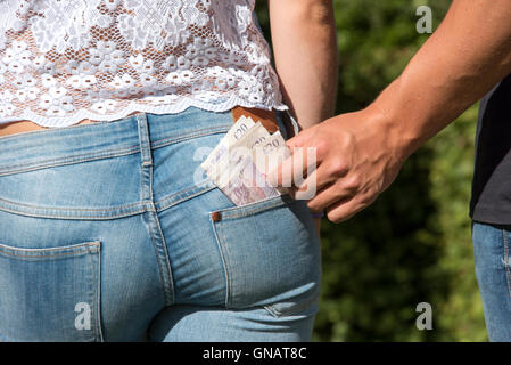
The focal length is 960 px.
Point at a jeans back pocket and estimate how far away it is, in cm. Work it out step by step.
Location: (269, 253)
Endpoints: (249, 204), (291, 311)
Apparent size = √((291 − 249)² + (311 − 204)²) = 115 px
True size ≈ 13.8 cm
Distance = focal length × true size ÷ apparent size = 960 × 13.8 ÷ 115 = 115.2 cm
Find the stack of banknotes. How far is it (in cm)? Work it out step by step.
Location: (246, 162)
Endpoints: (230, 199), (262, 124)
Apparent size = √((262 − 230)² + (199 − 124)²) = 82 px
True size ≈ 9.6 cm
Distance = focal length × true size ÷ apparent size = 960 × 9.6 ÷ 82 = 112.4 cm
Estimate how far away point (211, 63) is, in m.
1.17
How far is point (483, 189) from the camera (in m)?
1.33
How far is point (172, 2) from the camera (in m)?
1.13
